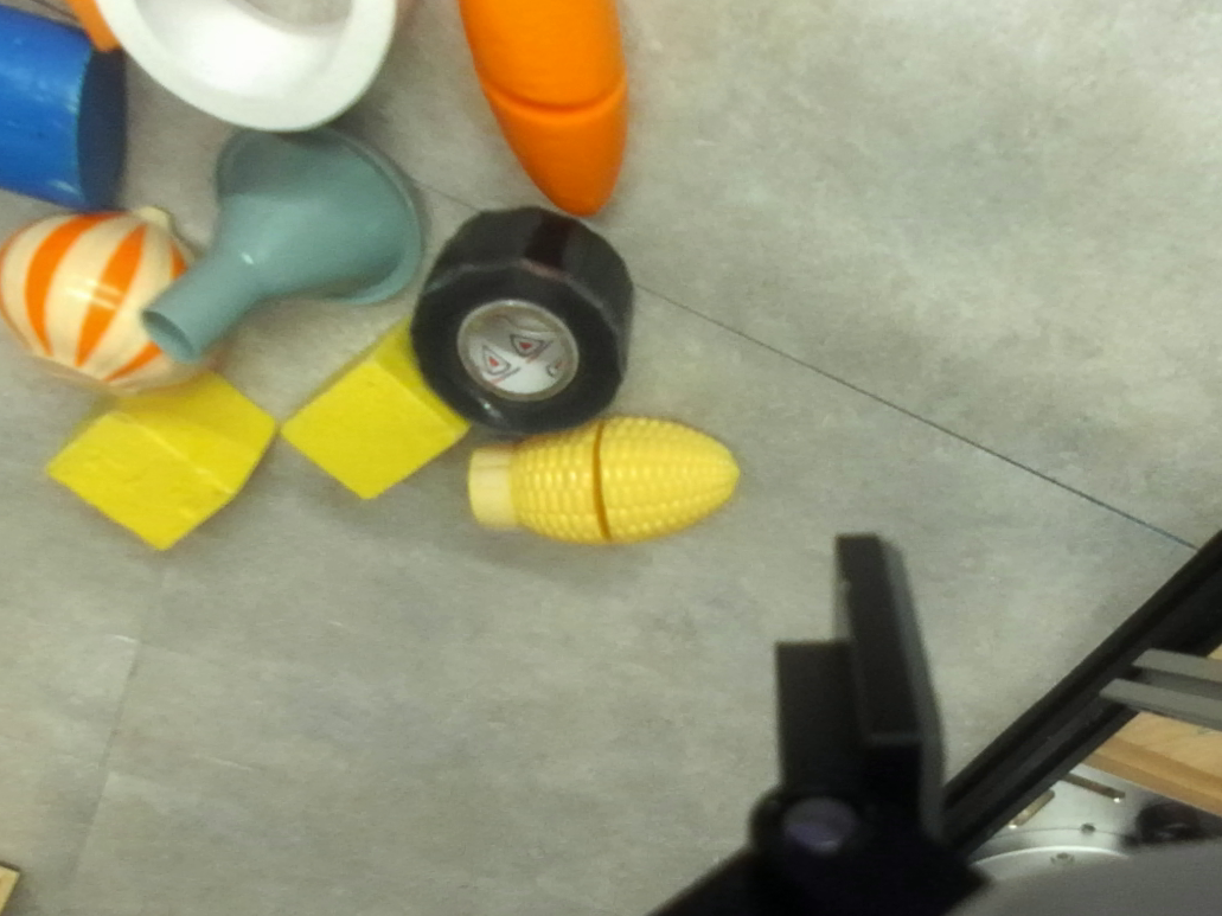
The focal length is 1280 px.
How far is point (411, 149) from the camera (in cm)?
32.8
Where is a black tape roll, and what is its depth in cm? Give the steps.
Position in the image: (528, 293)
Edge pixels: (418, 305), (629, 335)
Apparent span = √((629 - 418)² + (335 - 305)²) = 213 px
Physical span ≈ 5.4 cm
Distance = focal length · physical span / apparent span = 1280 · 5.4 / 213 = 32.5 cm
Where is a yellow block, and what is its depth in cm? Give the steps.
Position in the image: (155, 461)
Edge pixels: (111, 518), (222, 378)
Apparent span = √((222 - 111)² + (518 - 378)²) = 179 px
Physical span ≈ 5.4 cm
Distance = focal length · physical span / apparent span = 1280 · 5.4 / 179 = 38.6 cm
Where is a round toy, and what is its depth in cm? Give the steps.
Position in the image: (84, 266)
Edge pixels: (83, 214), (102, 388)
Apparent span = √((102 - 83)² + (388 - 214)²) = 175 px
Physical span ≈ 4.2 cm
Distance = focal length · physical span / apparent span = 1280 · 4.2 / 175 = 30.7 cm
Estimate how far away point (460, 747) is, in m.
0.499
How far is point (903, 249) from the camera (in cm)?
34.5
